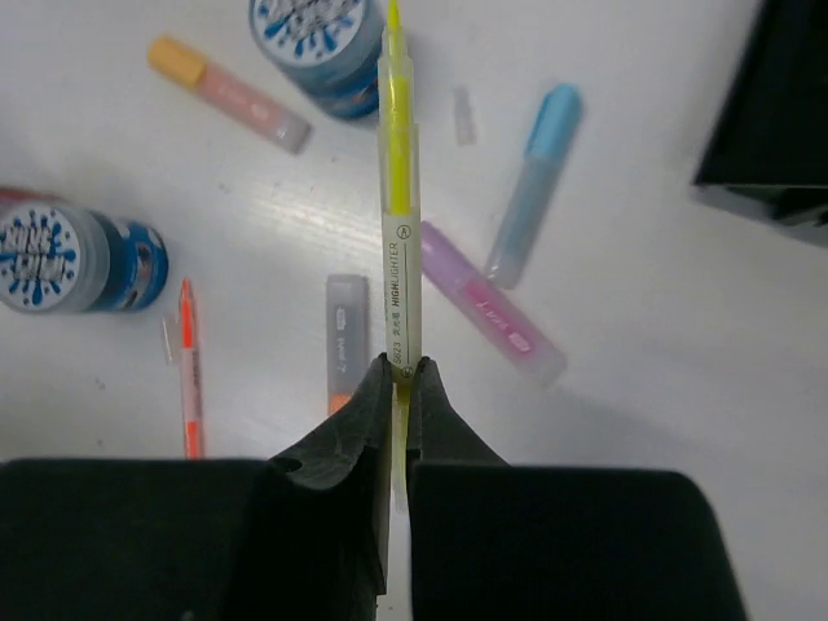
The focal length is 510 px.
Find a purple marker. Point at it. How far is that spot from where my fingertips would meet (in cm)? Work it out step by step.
Where the fingertips would meet: pixel (405, 372), depth ~ 14.9 cm
Purple marker: pixel (446, 268), depth ~ 29.3 cm
Forward = object depth - fingertip depth = 29.3 - 14.9 = 14.4 cm
Right of the fingertips ~ 1.8 cm
Down from the fingertips ~ -4.1 cm
Distance = sqrt(forward**2 + right**2 + down**2) = sqrt(14.4**2 + 1.8**2 + (-4.1)**2) = 15.1 cm
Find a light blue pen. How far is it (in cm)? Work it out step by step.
Pixel: (559, 115)
Edge pixels: (497, 284), (570, 84)
Size in the image = sqrt((570 - 497)**2 + (284 - 84)**2) = 213 px
Actual size ~ 11.9 cm
Distance = focal length * actual size / size in the image = 510 * 11.9 / 213 = 28.5 cm
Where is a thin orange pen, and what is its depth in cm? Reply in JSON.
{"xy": [190, 369], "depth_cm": 33.0}
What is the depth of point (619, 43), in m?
0.294
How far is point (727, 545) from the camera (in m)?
0.284
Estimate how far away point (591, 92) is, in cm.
29.6
